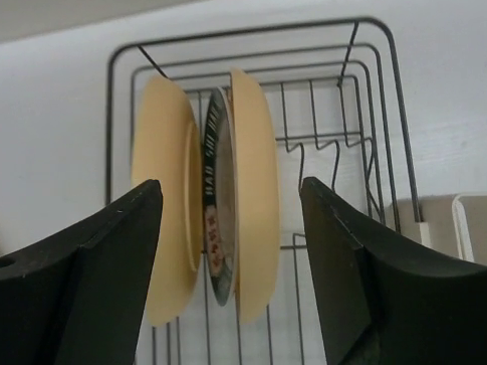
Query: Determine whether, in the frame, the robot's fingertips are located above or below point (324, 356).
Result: In the frame, the robot's fingertips are above point (324, 356).
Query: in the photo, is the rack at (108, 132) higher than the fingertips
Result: Yes.
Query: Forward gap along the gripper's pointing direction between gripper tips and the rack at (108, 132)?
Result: That'd be 8.3 in.
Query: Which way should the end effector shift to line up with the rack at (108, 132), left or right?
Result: My answer: left.
